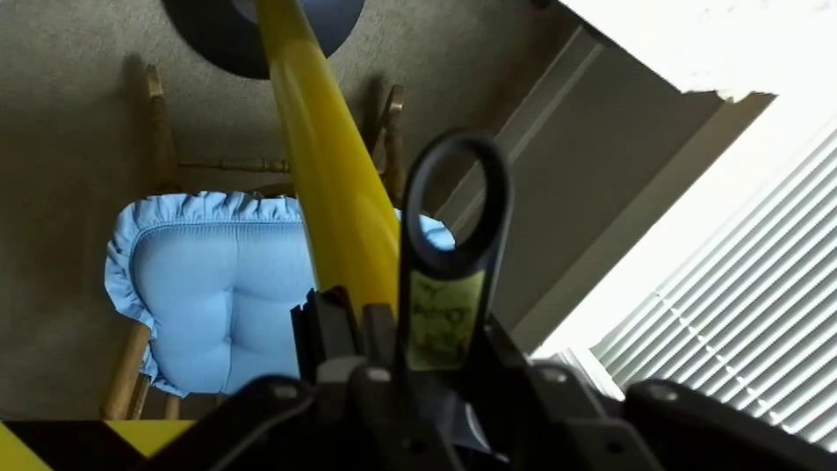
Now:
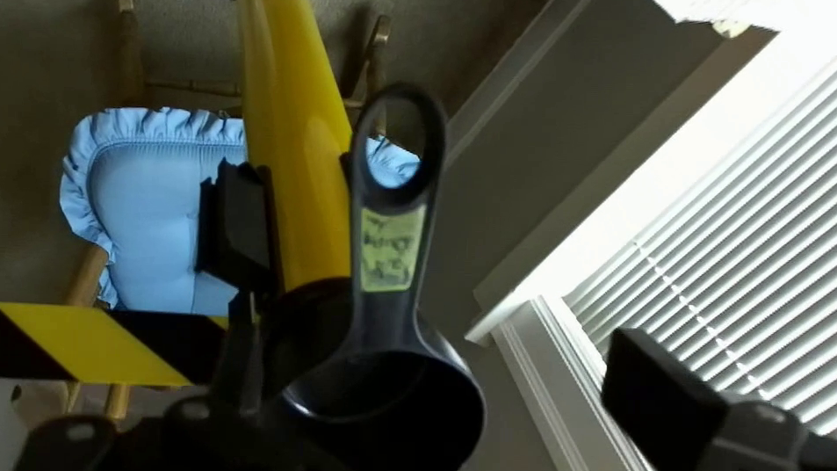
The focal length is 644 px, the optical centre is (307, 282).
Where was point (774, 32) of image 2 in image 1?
[773, 96]
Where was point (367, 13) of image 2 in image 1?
[381, 83]
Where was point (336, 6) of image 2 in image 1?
[351, 78]
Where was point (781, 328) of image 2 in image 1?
[808, 375]
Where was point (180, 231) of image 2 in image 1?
[218, 303]
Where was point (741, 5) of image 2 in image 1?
[742, 76]
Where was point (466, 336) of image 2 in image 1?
hidden
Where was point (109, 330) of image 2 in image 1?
hidden
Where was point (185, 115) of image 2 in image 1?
[222, 197]
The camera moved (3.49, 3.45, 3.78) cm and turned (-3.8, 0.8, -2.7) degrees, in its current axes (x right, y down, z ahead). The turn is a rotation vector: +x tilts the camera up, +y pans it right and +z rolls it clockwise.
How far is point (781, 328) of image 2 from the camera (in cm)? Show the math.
In image 1: (808, 375)
Lens distortion: small
With the camera's turn undone = (808, 375) rotated by (3.8, -0.8, 2.7) degrees = (786, 354)
Disparity in y = 354 - 328 = 26 px
Pixels from centre = 354 - 282 = 72 px
Depth = (focal length × move down - pixels from centre × move ahead) / disparity = (644 × 3.45 - 72 × 3.78) / 26 = (2221.8 - 272.16) / 26 = 1949.64 / 26 = 75.0 cm
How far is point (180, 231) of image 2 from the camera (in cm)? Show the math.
In image 1: (218, 303)
Lens distortion: small
With the camera's turn undone = (218, 303) rotated by (3.8, -0.8, 2.7) degrees = (209, 256)
Disparity in x = 209 - 180 = 29 px
Pixels from centre = 209 - 307 = -98 px
Depth = (focal length × move right - pixels from centre × move ahead) / disparity = (644 × 3.49 - (-98) × 3.78) / 29 = (2247.56 - (-370.44)) / 29 = 2618 / 29 = 90.3 cm
